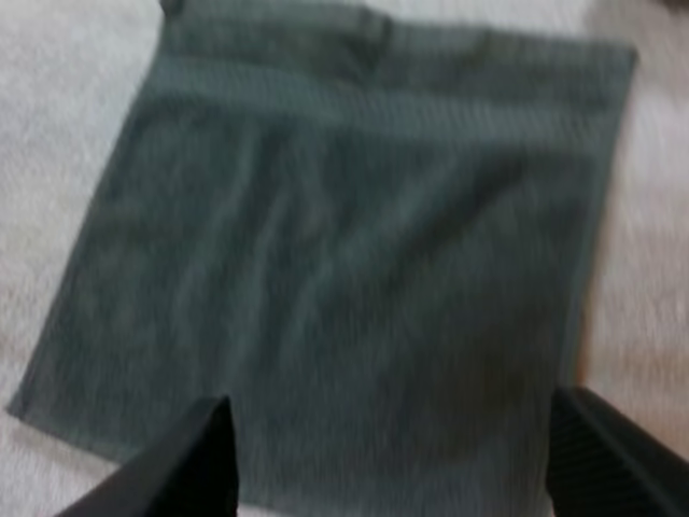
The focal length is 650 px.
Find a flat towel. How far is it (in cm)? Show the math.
Pixel: (345, 238)
Edge pixels: (89, 208), (578, 305)
Size in the image = sqrt((578 - 89)**2 + (305 - 208)**2) = 499 px
Actual size ~ 28.2 cm
Depth = focal length * actual size / size in the image = 650 * 28.2 / 499 = 36.7 cm
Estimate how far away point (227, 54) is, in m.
0.40
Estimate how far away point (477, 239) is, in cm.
33.6
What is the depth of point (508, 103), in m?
0.36
